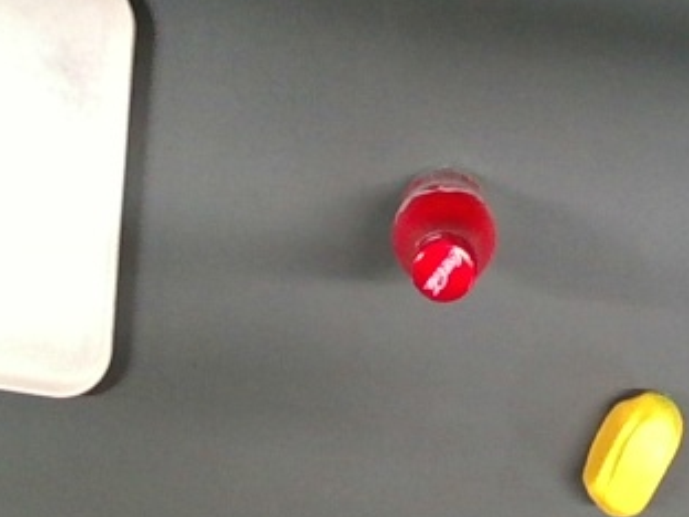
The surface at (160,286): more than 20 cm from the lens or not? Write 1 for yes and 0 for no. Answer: 1
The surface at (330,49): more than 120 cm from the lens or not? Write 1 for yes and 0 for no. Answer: 0
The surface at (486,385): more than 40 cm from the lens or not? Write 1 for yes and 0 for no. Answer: 1
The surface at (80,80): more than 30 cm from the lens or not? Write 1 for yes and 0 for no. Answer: 1
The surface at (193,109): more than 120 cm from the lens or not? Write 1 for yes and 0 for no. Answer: 0
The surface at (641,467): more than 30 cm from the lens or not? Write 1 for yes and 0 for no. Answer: 1
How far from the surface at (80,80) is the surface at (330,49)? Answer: 15.0 cm
